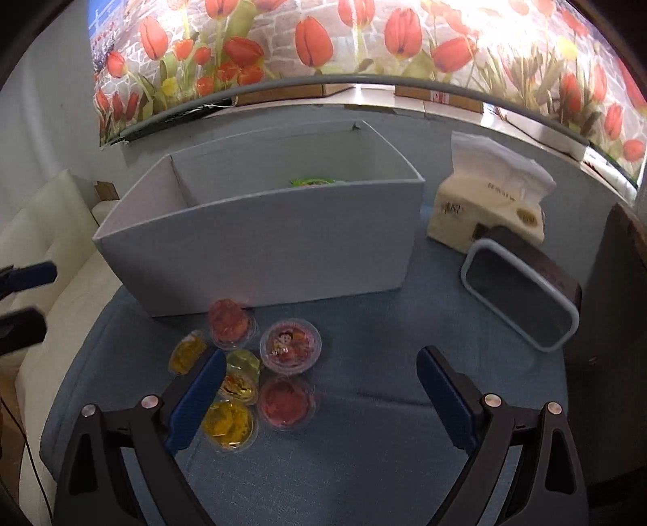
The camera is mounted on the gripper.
Prompt: Which has the lower depth value, the tissue pack at column 489, row 202 or the red cup at column 285, row 403?
Response: Looks like the red cup.

Prompt: Estimate how far the yellow cup at column 229, row 425 lies from the cartoon lid at column 290, row 344 in the physical scene. Answer in centimeters.
Response: I get 8.1 cm.

Prompt: Say the depth of the little jelly cups at column 251, row 374. Answer in centimeters.
Response: I'd say 17.3 cm.

Prompt: Is the distance from the camera to the gray tray at column 522, row 300 greater than the distance to the blue cloth at column 364, row 465? Write 1 for yes and 0 for no.
Response: 1

Prompt: Compute the depth of the cartoon lid at column 290, row 344 in camera coordinates. Answer in centimeters.
Response: The camera is 18.4 cm from the cartoon lid at column 290, row 344.

Prompt: Does the big white box at column 259, row 251 lie beyond 27 cm of the camera? Write 1 for yes and 0 for no.
Response: 0

